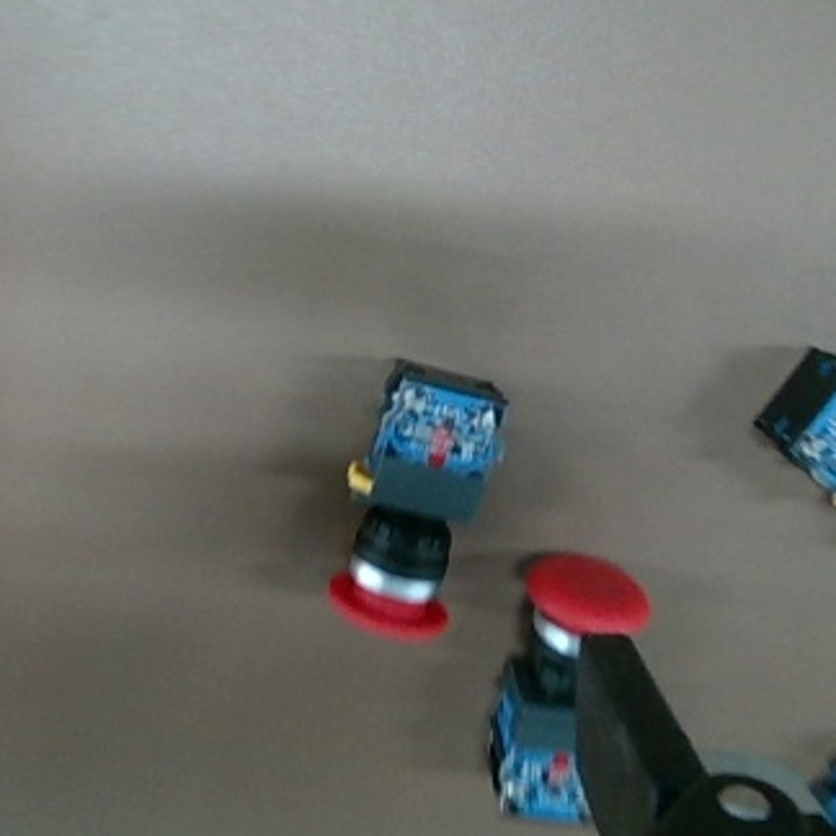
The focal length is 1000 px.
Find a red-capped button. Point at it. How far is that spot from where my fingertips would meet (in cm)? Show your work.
Where the fingertips would meet: at (285, 654), depth ≈ 16.4 cm
Red-capped button: at (584, 594), depth ≈ 31.1 cm
Ahead = object depth − fingertip depth = 31.1 − 16.4 = 14.7 cm
Right of the fingertips ≈ 8.4 cm
Down from the fingertips ≈ 3.7 cm
Distance = √(ahead² + right² + down²) = √(14.7² + 8.4² + 3.7²) = 17.3 cm
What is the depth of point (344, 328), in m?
0.317
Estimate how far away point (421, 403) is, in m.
0.293
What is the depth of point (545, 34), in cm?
30.5
